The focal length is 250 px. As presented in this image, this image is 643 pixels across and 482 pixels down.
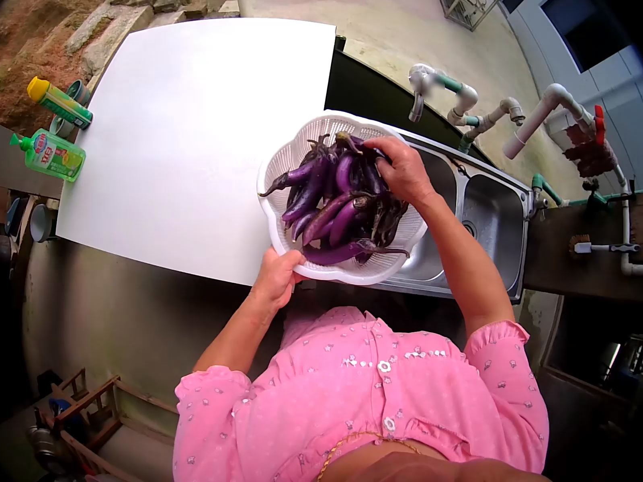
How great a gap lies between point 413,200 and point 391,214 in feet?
0.188

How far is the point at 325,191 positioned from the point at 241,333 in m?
0.265

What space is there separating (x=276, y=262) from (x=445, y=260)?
0.243m

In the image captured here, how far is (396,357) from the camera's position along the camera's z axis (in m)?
0.233

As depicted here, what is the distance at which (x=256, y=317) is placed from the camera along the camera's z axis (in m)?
0.328

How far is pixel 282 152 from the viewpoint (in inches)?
15.51

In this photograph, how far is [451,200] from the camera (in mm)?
637

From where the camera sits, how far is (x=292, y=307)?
96.8cm

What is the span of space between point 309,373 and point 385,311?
939mm

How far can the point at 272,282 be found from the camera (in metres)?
0.328

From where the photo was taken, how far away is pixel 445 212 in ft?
1.014

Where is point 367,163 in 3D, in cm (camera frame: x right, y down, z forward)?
(8.0, -13.2, 40.6)

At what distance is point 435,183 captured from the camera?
0.638m

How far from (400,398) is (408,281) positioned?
457 millimetres

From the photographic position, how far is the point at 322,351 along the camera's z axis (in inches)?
9.72

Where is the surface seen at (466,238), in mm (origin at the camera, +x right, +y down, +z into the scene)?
(198, -3, 295)

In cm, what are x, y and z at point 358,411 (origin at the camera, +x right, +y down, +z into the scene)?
(3.6, 15.3, 18.2)
